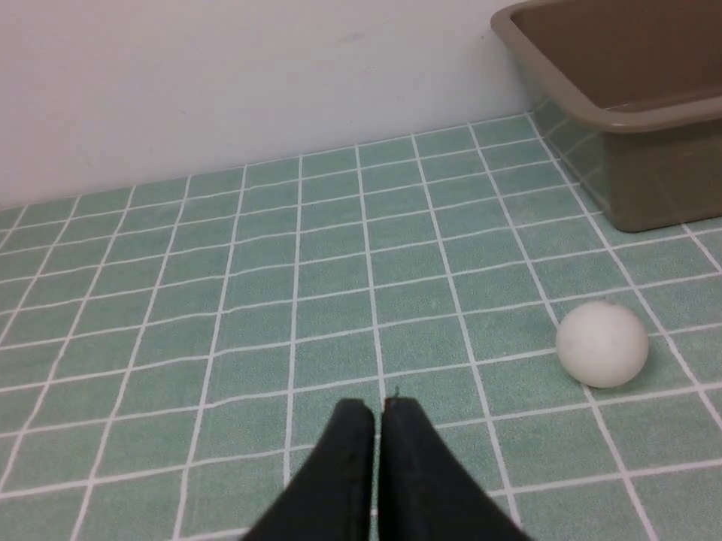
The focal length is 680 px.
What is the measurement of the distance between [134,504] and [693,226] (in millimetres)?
339

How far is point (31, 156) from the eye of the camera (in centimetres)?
54.5

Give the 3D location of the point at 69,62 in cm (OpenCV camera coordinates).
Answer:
(-21.5, -15.3, 50.5)

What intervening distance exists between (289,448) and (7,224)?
356 mm

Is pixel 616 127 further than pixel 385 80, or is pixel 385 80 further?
pixel 385 80

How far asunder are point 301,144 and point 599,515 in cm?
38.1

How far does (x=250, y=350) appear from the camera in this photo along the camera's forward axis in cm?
37.6

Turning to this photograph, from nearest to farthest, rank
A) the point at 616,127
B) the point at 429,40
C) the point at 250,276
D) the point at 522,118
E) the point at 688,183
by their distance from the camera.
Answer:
the point at 616,127 → the point at 688,183 → the point at 250,276 → the point at 429,40 → the point at 522,118

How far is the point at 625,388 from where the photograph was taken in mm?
313

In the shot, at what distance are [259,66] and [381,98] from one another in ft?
0.321

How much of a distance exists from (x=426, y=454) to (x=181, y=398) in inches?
11.16

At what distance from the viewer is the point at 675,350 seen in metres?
0.327

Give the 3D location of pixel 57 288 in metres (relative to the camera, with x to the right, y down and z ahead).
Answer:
(-0.203, 0.012, 0.456)

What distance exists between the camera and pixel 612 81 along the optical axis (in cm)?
52.2

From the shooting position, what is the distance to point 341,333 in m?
0.375

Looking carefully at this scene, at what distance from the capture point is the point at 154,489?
30.9 centimetres

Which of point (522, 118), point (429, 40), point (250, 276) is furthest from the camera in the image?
point (522, 118)

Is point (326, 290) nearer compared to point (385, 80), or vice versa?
point (326, 290)

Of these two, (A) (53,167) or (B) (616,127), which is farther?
(A) (53,167)

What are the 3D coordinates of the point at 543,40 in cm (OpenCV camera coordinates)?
(13.3, -16.8, 50.0)

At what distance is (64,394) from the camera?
370 millimetres

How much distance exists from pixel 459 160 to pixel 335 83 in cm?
11.4

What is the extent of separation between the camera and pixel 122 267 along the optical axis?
1.526 feet
